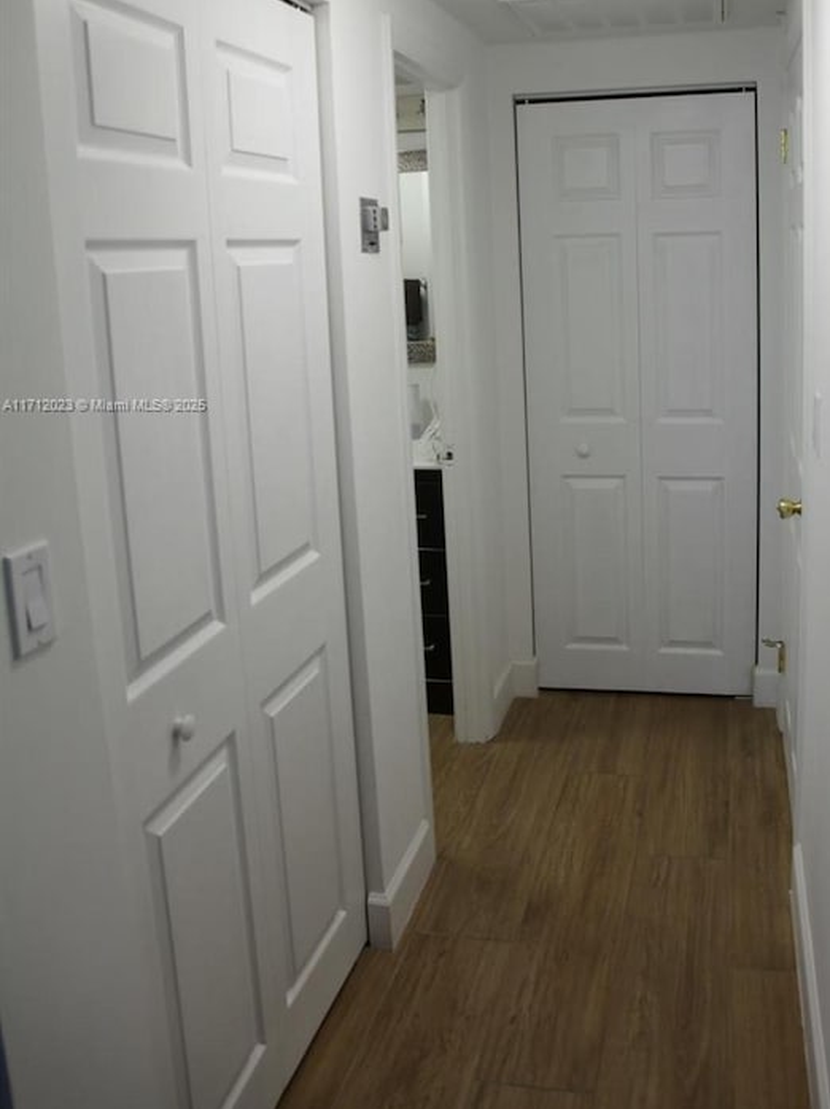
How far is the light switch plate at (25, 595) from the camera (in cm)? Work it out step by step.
Edge pixels: (23, 546), (34, 655)
Physical size ~ 12.8 cm
Size in pixels = sqrt((34 - 23)**2 + (655 - 546)**2) = 110 px
Focal length ~ 1070 px
Depth = focal length * physical size / size in pixels = 1070 * 12.8 / 110 = 124.5 cm
